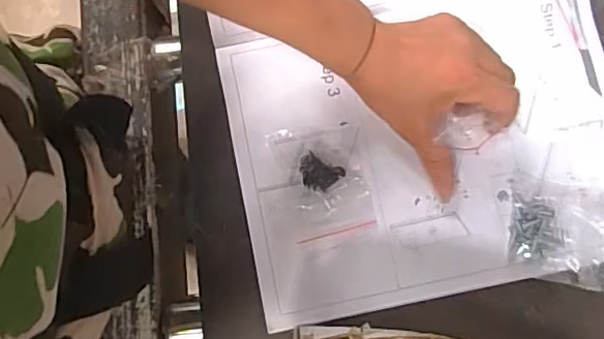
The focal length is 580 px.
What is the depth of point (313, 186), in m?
0.41
